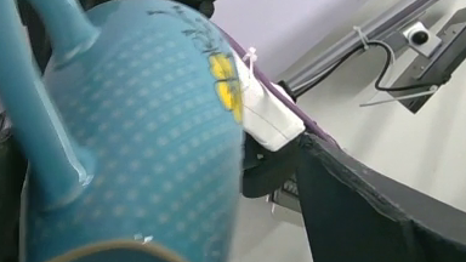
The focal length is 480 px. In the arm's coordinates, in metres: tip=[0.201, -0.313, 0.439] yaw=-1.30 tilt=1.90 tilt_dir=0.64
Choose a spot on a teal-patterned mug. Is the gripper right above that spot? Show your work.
Teal-patterned mug: at (128, 130)
Going straight down, the gripper lands: below the picture
Gap right in the picture ≈ -0.012 m
Gap up in the picture ≈ -0.008 m (as if seen from straight overhead; perspective puts the point's pixel above the landing spot)
Picture right, in the arm's axes = (cos(yaw), sin(yaw)) = (cos(-1.30), sin(-1.30)) = (0.267, -0.964)
Picture up, in the arm's axes = (-sin(yaw), cos(yaw)) = (0.964, 0.267)
Move = gap right × picture right + gap up × picture up = -0.012 × (0.267, -0.964) + (-0.008) × (0.964, 0.267) = (-0.011, 0.009) m
Target = tip + move = (0.201, -0.313) + (-0.011, 0.009) = (0.190, -0.304) m
Distance to move = √((-0.011)² + 0.009²) = 0.014 m
Lined up (within 0.02 m)? 0.014 < 0.02, so yes
